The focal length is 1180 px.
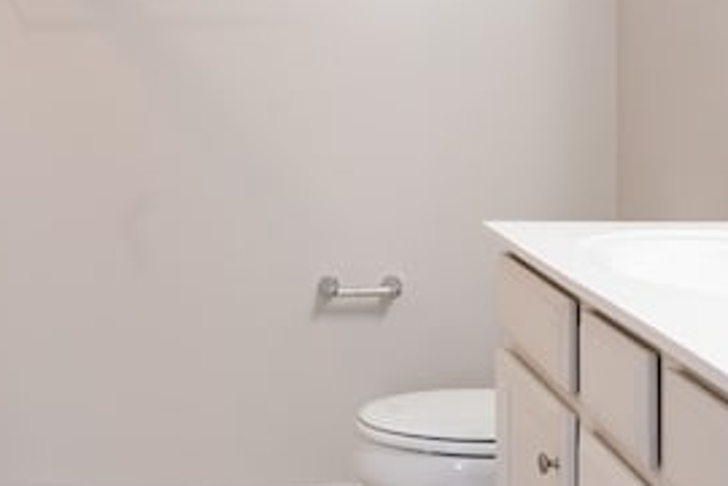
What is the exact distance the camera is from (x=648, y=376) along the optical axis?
132 centimetres

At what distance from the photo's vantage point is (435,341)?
295 centimetres

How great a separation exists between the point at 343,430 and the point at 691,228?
1302 millimetres

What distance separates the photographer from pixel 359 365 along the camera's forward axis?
2.94 metres

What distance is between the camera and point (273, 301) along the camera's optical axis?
2.90 metres

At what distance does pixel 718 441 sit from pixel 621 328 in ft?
0.96

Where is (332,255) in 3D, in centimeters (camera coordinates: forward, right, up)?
(290, -8, -3)

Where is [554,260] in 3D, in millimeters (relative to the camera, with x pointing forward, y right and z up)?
(1641, 256, -22)

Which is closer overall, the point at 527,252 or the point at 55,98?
the point at 527,252

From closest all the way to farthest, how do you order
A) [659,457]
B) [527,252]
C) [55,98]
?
1. [659,457]
2. [527,252]
3. [55,98]

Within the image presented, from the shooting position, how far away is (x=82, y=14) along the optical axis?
9.01 ft

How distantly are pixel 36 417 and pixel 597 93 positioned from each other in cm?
158

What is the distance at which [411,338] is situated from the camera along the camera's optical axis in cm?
294

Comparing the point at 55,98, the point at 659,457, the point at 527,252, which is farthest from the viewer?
the point at 55,98

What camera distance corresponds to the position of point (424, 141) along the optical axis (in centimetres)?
288

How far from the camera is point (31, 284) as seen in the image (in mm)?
2827

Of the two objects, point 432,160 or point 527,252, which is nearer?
point 527,252

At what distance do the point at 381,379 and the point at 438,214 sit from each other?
1.40ft

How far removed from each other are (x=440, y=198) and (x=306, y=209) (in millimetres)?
330

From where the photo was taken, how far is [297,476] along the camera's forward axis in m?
2.96

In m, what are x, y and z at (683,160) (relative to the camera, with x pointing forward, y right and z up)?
(2.52, 0.66, 0.18)

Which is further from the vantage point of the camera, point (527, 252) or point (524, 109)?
point (524, 109)

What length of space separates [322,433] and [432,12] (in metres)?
1.06
